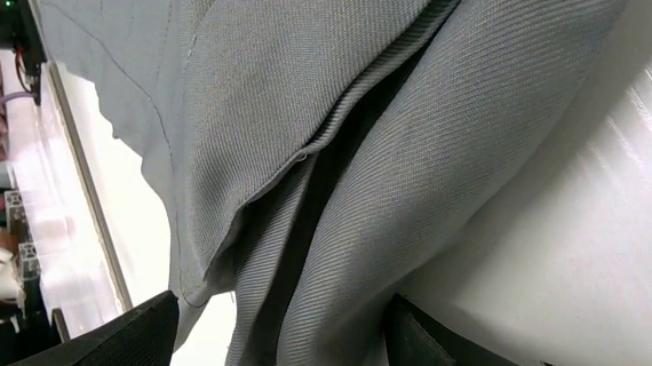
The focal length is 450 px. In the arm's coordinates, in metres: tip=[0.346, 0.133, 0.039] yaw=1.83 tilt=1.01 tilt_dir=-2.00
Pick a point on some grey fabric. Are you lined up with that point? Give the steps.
Grey fabric: at (230, 77)
Spot straight below the gripper: (341, 282)
Error right in the image ≈ 0.010 m (as if seen from straight overhead; perspective puts the point's pixel left of the landing spot)
Error up in the image ≈ 0.070 m
Image right, in the arm's axes = (cos(yaw), sin(yaw)) = (cos(1.83), sin(1.83)) = (-0.256, 0.967)
Image up, in the arm's axes = (-sin(yaw), cos(yaw)) = (-0.967, -0.256)
Move = error right * image right + error up * image up = 0.010 * (-0.256, 0.967) + 0.070 * (-0.967, -0.256) = (-0.070, -0.008) m
Goal = tip + move = (0.346, 0.133) + (-0.070, -0.008) = (0.276, 0.125) m
Length of the move = sqrt((-0.070)^2 + (-0.008)^2) = 0.070 m
Lined up (within 0.02 m)? 0.070 >= 0.02, so no
